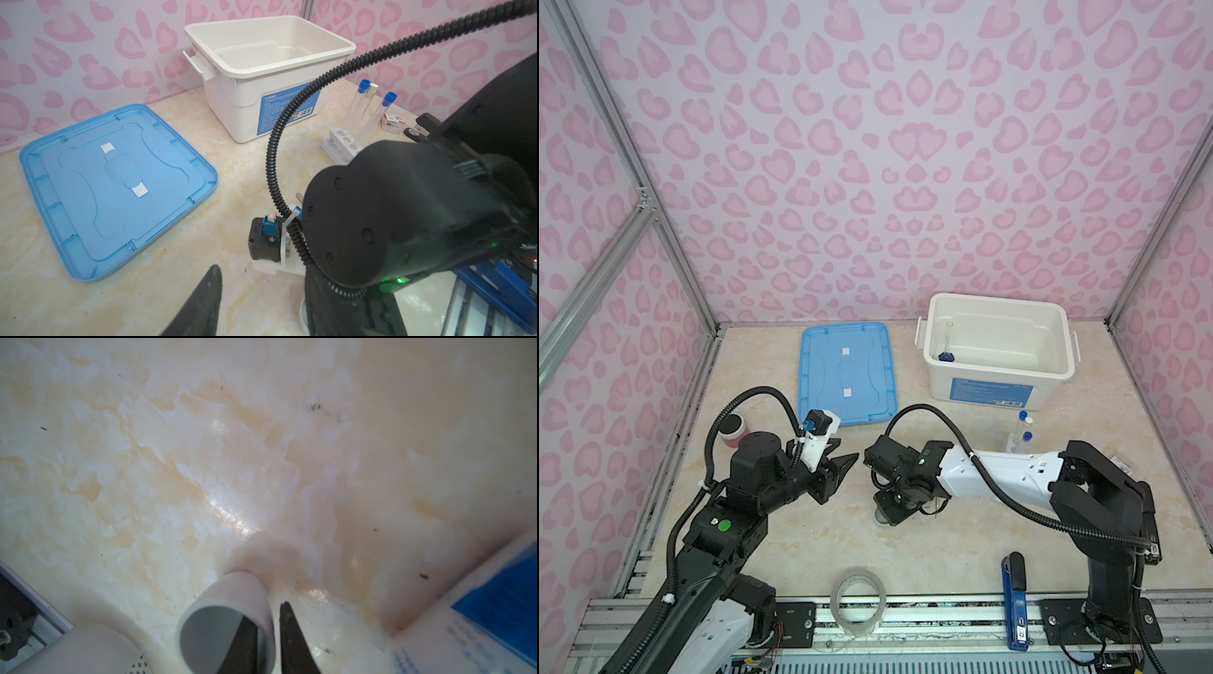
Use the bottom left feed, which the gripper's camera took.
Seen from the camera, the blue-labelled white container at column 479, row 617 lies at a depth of 0.073 metres.
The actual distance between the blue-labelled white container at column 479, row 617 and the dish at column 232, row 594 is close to 0.099 metres.
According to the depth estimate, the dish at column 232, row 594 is 0.085 metres from the camera.
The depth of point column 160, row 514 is 0.119 metres.
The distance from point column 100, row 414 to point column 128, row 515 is 0.059 metres.
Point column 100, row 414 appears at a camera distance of 0.113 metres.
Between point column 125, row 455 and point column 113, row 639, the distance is 0.132 metres.
